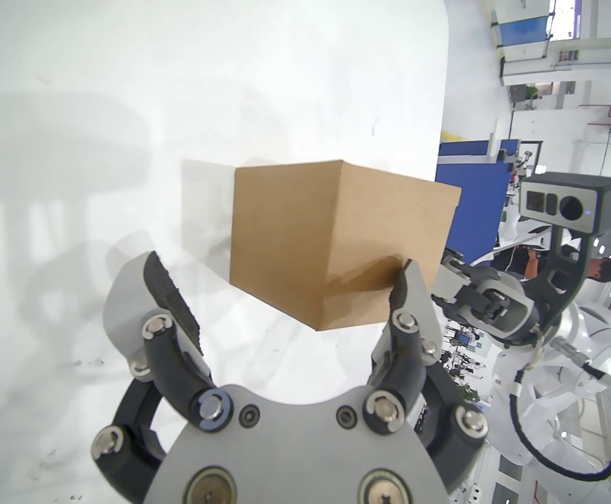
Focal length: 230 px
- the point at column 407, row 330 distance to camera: 8.3 centimetres
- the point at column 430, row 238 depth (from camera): 13.4 centimetres
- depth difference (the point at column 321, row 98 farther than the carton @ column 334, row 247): 9.0 centimetres
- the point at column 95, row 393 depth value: 11.4 centimetres
